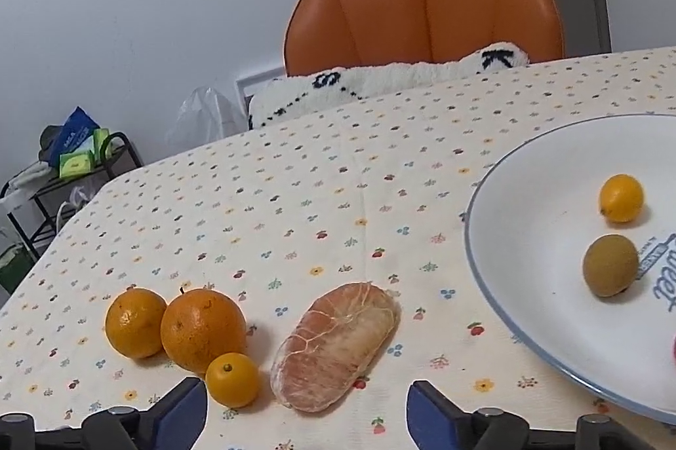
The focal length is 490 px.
Question: Is the peeled citrus segment less than 0.017m wide? (Y/N)
Answer: N

Question: In terms of the image's left and right, which way does the plate seen at (539, 153) go to reach the peeled citrus segment?
Answer: left

Question: Relative to the photo, should the peeled citrus segment be pushed down or up so it arrives at the plate seen at (539, 153)?
Answer: up

